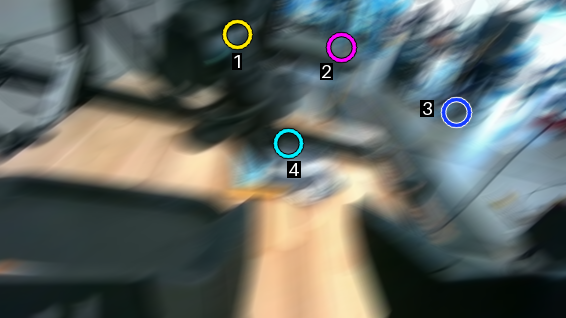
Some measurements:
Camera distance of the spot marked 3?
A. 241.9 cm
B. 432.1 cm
B.
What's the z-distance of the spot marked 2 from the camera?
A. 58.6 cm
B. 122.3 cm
B.
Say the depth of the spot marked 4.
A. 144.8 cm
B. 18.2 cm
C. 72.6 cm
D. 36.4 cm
C.
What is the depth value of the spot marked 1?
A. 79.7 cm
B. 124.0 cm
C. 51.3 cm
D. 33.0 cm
D.
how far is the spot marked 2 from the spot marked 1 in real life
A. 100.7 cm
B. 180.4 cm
A.
